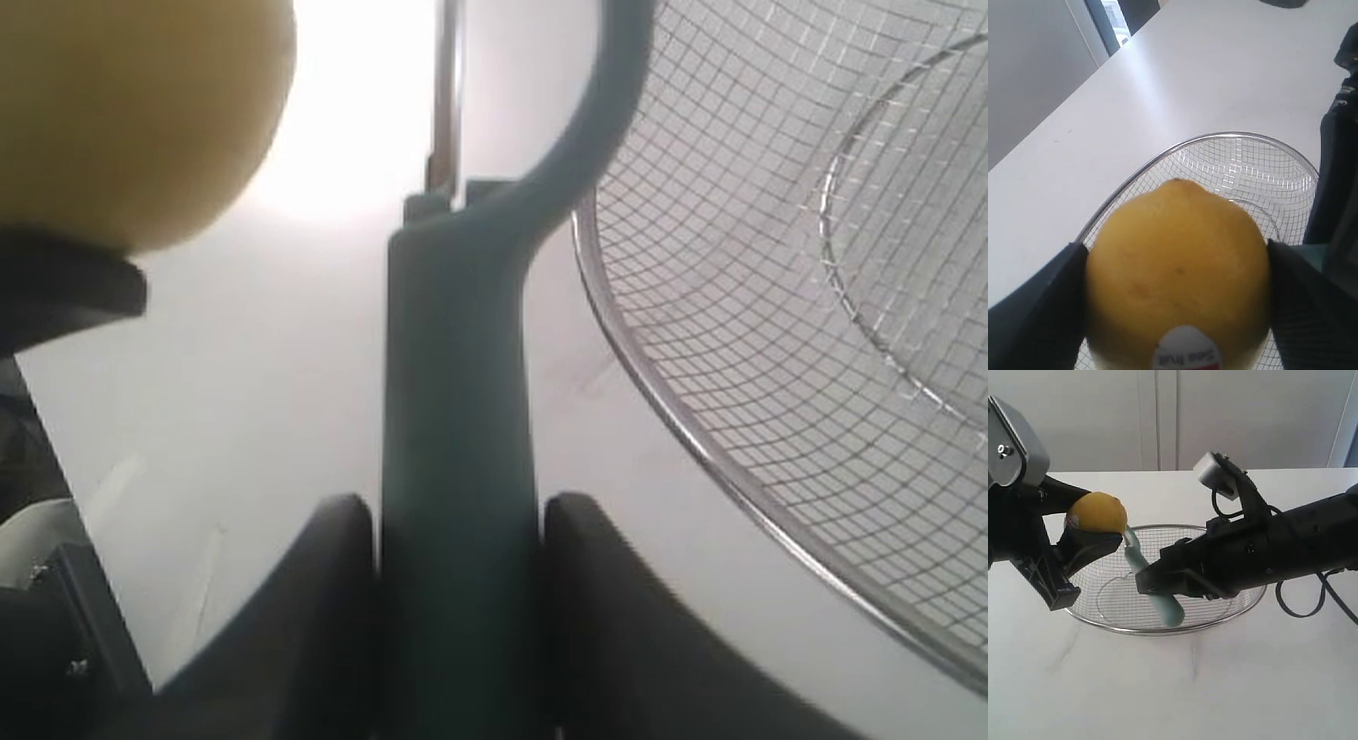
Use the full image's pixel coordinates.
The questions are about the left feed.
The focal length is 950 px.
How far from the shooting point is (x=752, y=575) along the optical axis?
276mm

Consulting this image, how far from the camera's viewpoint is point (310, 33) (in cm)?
52.6

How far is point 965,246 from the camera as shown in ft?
0.864

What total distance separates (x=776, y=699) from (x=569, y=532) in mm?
32

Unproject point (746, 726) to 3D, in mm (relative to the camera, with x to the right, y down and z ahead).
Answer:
(18, 26, 72)

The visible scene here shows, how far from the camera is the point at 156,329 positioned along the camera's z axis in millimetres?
532

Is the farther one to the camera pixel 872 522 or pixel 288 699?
pixel 872 522

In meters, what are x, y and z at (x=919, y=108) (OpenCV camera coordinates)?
(0.123, -0.076, 0.282)

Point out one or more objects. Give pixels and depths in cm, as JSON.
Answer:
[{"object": "basket", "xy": [834, 240], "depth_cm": 28.8}, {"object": "lemon", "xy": [40, 48], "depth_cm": 9.1}, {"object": "peeler", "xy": [458, 451], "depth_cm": 10.5}]

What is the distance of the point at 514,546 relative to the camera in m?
0.104

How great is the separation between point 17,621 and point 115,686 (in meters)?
0.058

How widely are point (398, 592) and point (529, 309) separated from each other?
26.1 cm

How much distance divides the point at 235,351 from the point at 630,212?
23.6 centimetres

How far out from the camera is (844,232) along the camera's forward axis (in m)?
0.286

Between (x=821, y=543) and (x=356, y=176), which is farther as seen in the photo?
(x=356, y=176)

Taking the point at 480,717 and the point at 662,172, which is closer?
the point at 480,717

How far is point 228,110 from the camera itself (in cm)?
10.6

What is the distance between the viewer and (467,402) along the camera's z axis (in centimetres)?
10.7
